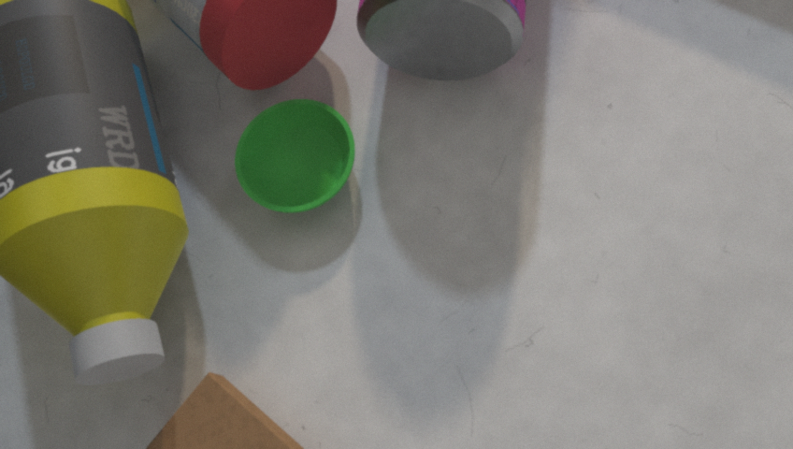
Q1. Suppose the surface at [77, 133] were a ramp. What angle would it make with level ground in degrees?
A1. 28

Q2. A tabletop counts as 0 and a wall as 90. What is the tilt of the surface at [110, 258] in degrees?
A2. 48

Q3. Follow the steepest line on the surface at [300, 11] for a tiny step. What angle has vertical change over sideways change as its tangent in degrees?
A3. 90

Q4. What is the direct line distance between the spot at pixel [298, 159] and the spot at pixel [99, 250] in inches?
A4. 3.6

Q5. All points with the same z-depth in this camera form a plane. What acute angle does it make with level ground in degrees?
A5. 20

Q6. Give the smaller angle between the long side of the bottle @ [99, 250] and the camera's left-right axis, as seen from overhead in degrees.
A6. 70

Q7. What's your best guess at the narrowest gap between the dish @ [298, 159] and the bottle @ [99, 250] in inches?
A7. 0.9

